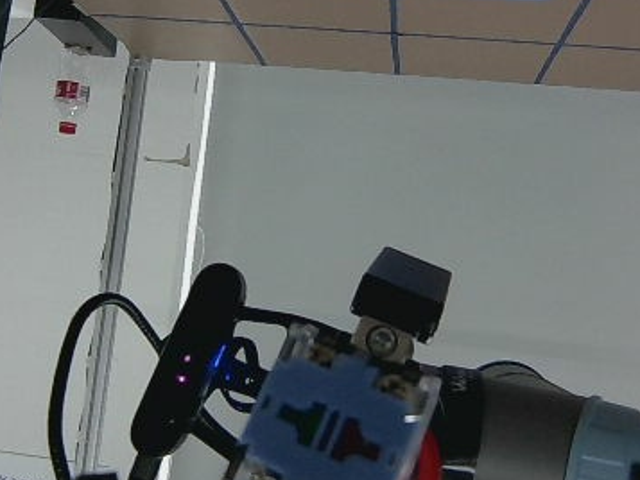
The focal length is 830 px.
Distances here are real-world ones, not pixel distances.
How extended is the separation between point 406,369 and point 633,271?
2.246 metres

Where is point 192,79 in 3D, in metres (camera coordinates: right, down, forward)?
(-0.381, -0.481, 2.454)

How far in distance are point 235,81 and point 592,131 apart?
40.56 inches

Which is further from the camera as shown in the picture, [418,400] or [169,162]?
[169,162]

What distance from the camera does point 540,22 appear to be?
109.5 centimetres

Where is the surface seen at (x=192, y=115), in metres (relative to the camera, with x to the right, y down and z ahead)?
(-0.380, -0.372, 2.453)

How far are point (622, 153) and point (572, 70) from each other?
3.433 ft

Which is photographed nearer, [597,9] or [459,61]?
[597,9]

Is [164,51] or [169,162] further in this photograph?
[169,162]

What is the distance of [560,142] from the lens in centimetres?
229.0

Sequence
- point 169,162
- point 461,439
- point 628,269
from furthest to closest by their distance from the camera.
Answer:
1. point 169,162
2. point 628,269
3. point 461,439

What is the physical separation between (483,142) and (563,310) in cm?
51.1

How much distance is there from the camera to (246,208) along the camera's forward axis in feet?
7.949

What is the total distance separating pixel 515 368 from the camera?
56.0cm

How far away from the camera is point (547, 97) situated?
229.7 centimetres

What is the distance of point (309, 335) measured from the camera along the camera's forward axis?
17.1 cm

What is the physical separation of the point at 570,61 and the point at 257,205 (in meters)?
1.297

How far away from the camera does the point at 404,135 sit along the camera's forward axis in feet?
7.724

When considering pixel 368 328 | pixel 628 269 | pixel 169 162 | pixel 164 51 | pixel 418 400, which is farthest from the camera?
pixel 169 162

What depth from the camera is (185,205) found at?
8.044 ft

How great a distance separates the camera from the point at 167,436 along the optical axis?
0.348 metres

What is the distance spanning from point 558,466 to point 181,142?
2.134 meters

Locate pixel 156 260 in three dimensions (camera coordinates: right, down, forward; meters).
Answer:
(-0.482, 0.060, 2.459)
